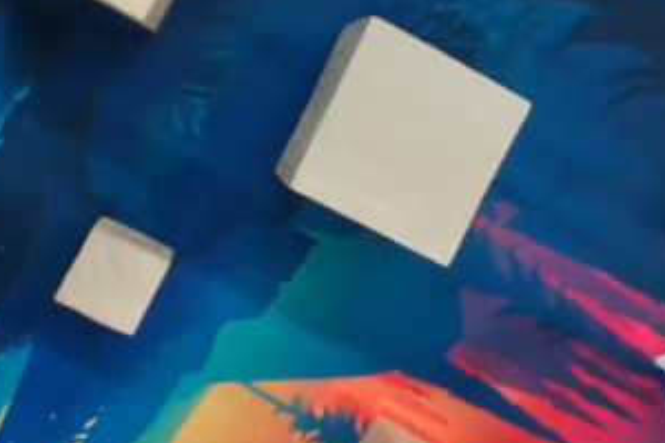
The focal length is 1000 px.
Carrying the tiny cube near [118, 271] to the block near [408, 125] means a horizontal move to the right in the frame.
The vertical direction in the picture that takes the block near [408, 125] to the tiny cube near [118, 271] is down.
